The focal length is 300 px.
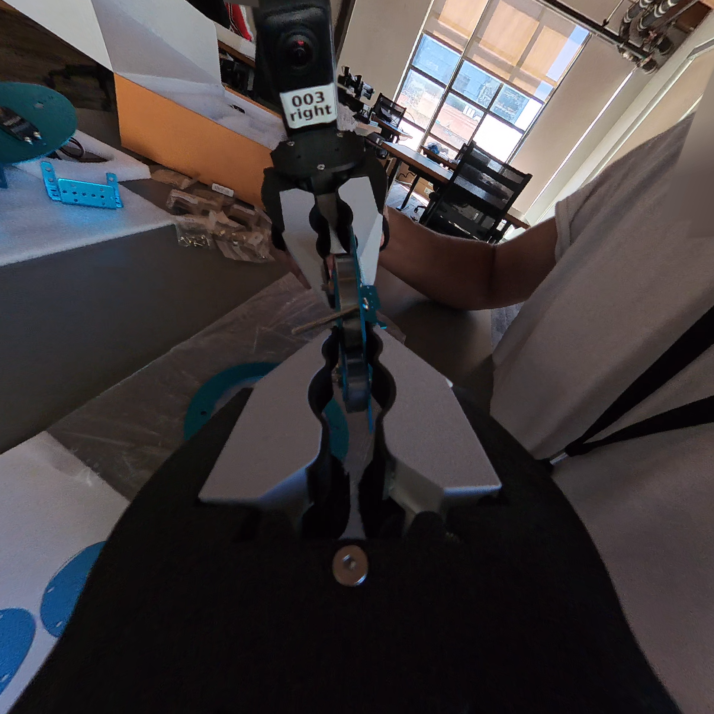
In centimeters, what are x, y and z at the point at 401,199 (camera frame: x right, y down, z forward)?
(64.8, -232.1, 440.4)

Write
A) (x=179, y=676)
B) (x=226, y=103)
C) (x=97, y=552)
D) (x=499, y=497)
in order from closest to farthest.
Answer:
1. (x=179, y=676)
2. (x=499, y=497)
3. (x=97, y=552)
4. (x=226, y=103)

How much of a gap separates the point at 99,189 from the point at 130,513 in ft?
1.238

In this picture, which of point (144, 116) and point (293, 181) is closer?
point (293, 181)

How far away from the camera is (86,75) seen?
2538 millimetres

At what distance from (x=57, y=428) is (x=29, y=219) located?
0.221 m

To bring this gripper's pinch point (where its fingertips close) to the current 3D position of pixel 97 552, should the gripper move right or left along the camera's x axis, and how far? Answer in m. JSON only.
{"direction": "left", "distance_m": 0.123}

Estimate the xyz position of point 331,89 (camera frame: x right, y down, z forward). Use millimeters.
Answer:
(-18, -188, 211)

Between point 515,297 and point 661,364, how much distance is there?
9.91 inches

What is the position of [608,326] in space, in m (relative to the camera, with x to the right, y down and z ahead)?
(0.211, -0.025, 0.251)

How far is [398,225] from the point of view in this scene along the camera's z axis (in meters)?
0.377

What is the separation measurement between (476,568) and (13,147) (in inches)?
19.02

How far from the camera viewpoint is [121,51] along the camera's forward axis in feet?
1.509

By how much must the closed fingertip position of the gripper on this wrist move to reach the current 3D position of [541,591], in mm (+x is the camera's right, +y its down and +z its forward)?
(29, 51, -105)

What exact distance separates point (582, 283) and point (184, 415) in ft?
1.198

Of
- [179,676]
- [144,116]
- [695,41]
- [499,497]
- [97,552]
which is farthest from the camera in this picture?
[695,41]

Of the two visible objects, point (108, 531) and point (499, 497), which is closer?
point (499, 497)

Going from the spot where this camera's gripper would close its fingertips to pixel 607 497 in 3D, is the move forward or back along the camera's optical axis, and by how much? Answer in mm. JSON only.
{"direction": "forward", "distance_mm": 61}

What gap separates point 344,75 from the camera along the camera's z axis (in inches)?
137.04

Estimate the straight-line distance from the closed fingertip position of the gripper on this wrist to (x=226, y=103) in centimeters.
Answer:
72.5

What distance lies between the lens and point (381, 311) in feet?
1.370

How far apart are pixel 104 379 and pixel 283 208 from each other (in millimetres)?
168

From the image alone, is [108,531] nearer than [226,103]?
Yes

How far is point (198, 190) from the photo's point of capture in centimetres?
43.7

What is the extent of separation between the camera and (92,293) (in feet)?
0.794

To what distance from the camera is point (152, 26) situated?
23.06 inches

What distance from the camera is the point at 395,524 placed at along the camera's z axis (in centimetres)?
21.2
